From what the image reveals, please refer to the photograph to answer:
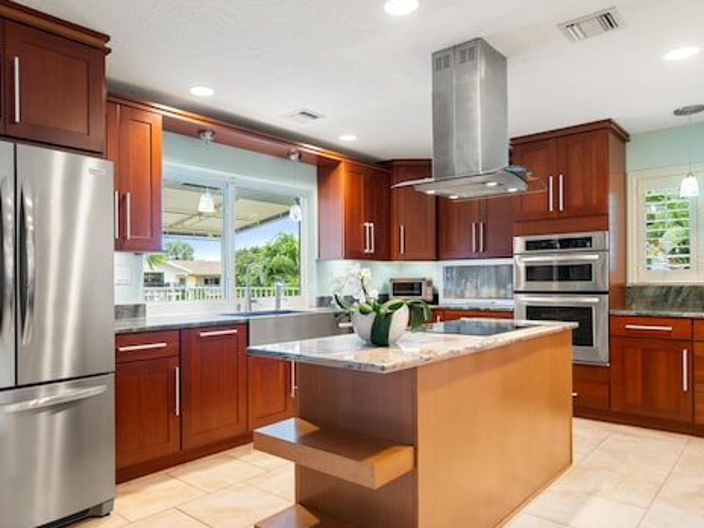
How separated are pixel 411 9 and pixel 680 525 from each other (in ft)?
9.17

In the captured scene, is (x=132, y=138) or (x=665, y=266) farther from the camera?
(x=665, y=266)

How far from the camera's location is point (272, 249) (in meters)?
4.95

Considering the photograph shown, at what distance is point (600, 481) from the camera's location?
3149 mm

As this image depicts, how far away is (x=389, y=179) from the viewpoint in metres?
5.72

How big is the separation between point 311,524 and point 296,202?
3.54 metres

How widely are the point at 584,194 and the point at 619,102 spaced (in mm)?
805

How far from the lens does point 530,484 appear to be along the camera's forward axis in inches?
113

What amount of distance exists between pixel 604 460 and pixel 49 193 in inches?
144

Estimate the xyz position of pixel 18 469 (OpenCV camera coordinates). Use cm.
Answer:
(-149, 92, 224)

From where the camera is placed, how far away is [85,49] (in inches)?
104

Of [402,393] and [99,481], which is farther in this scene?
[99,481]

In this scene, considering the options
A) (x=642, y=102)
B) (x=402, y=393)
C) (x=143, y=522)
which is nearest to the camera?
(x=402, y=393)

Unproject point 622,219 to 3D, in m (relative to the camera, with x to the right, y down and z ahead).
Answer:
(2.40, -0.39, 4.85)

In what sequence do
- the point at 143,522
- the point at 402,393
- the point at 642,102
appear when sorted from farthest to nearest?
the point at 642,102 → the point at 143,522 → the point at 402,393

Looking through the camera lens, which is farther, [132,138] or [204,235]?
[204,235]

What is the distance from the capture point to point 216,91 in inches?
142

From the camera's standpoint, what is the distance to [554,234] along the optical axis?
4.73 m

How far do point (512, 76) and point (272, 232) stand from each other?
2.50 meters

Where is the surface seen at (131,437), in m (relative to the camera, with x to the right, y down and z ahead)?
(-1.31, 1.03, 3.02)

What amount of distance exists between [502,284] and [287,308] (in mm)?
2208

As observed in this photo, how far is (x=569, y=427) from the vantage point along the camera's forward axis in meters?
3.44

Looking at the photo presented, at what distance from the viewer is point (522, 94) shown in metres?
3.82
